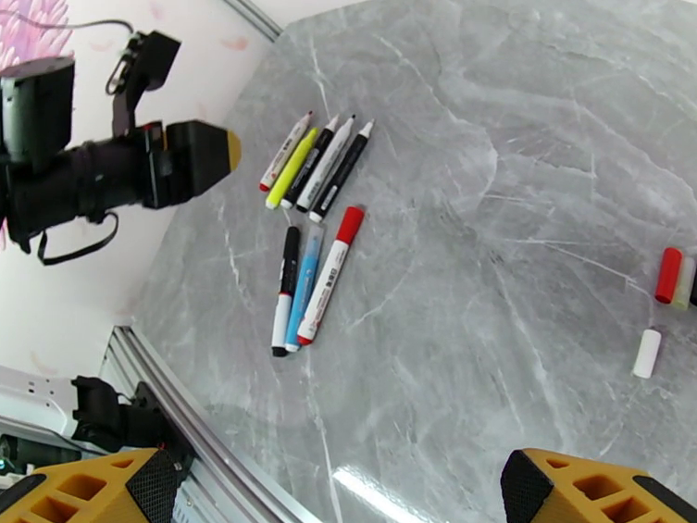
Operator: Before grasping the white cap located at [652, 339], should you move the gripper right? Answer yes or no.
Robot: Yes.
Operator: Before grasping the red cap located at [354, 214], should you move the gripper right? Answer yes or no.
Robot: Yes.
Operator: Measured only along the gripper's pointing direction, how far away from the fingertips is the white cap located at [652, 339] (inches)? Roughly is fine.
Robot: 4
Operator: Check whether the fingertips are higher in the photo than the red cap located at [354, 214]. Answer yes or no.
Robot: No.
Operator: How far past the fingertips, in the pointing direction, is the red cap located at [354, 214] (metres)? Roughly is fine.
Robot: 0.32
